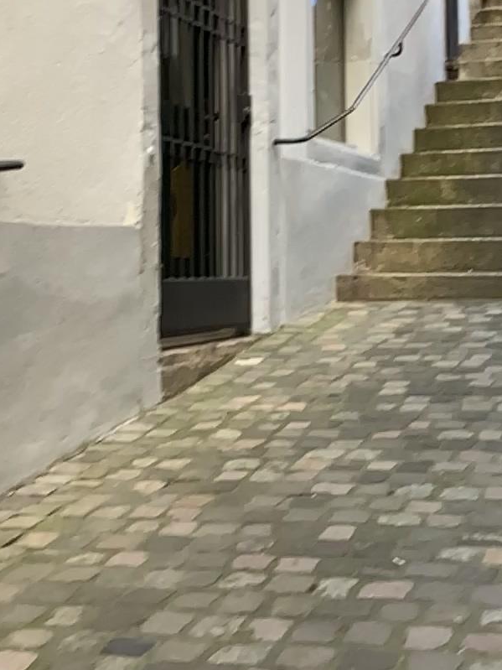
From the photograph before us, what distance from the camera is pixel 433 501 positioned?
127 inches

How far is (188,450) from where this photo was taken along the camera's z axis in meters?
3.85

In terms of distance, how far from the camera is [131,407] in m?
4.29

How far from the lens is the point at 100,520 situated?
3.31 m

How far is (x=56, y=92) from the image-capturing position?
388 cm

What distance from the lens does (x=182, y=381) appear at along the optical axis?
4901 mm

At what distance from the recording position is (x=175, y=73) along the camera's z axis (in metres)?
4.94

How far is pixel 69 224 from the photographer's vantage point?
156 inches

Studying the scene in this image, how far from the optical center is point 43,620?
272 cm
